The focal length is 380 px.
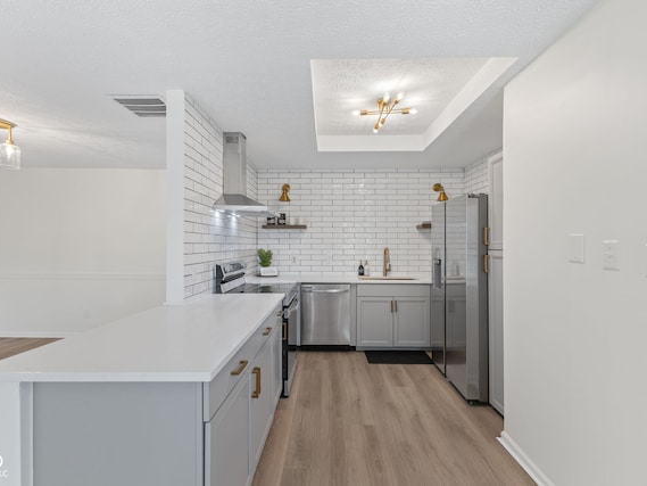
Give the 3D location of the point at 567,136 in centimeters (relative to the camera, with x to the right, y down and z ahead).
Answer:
(122, -53, 190)

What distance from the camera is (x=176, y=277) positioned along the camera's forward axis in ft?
8.49

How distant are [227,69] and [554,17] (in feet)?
5.67

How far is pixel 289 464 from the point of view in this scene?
2.29 metres

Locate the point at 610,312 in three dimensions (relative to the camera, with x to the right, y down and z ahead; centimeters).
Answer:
(122, 30, 162)

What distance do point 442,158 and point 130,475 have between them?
443 centimetres

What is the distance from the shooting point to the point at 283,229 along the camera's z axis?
17.4 ft

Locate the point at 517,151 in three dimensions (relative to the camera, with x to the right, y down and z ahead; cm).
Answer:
(123, -57, 240)

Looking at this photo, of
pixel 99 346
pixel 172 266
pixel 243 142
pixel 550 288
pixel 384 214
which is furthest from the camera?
pixel 384 214

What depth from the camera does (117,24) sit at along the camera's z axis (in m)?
1.79

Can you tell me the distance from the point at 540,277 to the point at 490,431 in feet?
4.27

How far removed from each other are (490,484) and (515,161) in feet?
6.29

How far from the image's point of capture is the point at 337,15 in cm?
173

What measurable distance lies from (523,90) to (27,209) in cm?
627

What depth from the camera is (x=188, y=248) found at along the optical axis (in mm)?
2697

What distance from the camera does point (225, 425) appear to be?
1495mm

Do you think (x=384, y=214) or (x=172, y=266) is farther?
(x=384, y=214)

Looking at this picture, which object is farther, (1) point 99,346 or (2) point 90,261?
(2) point 90,261

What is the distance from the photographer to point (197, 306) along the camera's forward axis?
2.52m

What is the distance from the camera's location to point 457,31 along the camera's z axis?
1863mm

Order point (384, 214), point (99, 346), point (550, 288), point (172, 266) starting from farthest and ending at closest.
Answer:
1. point (384, 214)
2. point (172, 266)
3. point (550, 288)
4. point (99, 346)

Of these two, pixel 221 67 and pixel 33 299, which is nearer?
pixel 221 67

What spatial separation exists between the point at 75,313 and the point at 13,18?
184 inches
